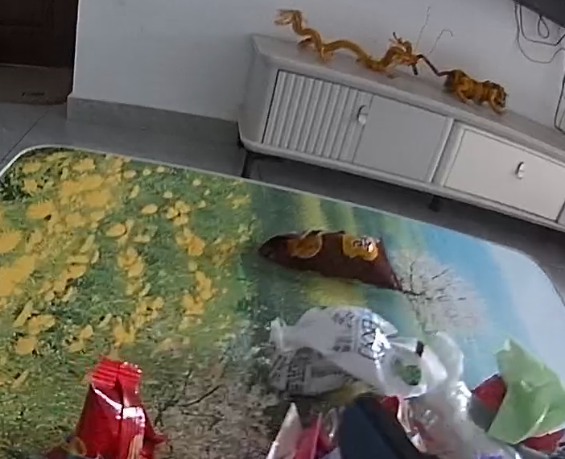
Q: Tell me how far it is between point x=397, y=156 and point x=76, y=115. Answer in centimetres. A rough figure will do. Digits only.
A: 112
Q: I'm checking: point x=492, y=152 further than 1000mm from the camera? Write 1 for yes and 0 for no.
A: 1
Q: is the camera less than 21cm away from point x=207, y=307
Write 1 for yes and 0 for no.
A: 0
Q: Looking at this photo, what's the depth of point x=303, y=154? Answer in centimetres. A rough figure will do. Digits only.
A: 151
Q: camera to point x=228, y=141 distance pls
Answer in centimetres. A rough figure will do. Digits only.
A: 174
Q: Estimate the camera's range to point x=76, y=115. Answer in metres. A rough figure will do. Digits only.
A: 1.65
